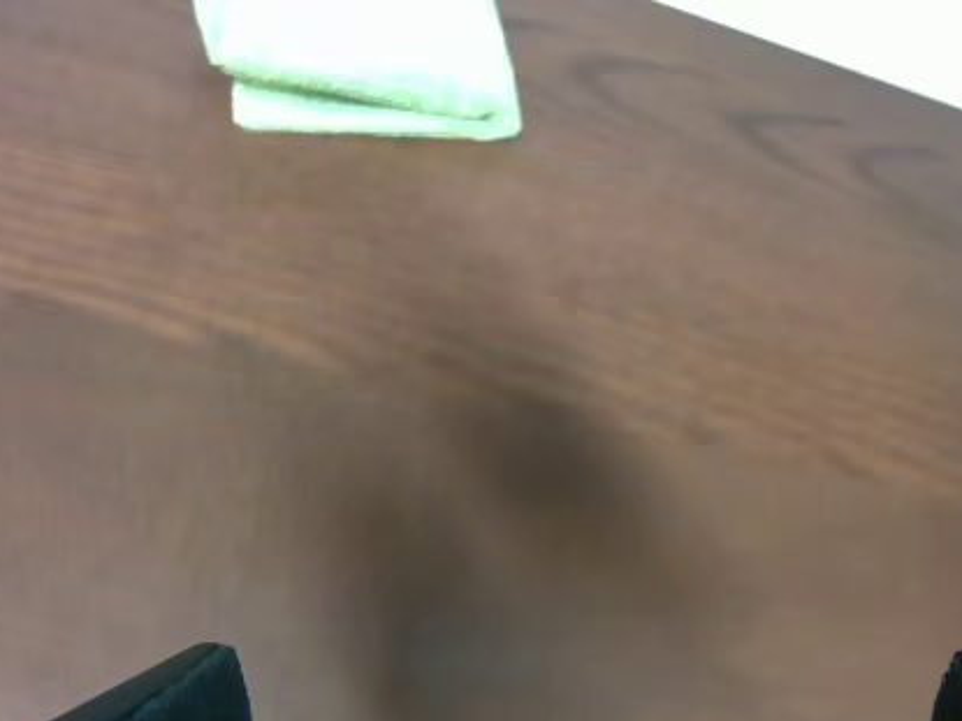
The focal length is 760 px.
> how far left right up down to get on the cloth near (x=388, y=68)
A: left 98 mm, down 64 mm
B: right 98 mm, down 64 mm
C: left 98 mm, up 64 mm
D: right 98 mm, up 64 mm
C: left 98 mm, up 64 mm
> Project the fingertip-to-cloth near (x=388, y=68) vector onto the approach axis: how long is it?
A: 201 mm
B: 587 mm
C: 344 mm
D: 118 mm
C: 344 mm
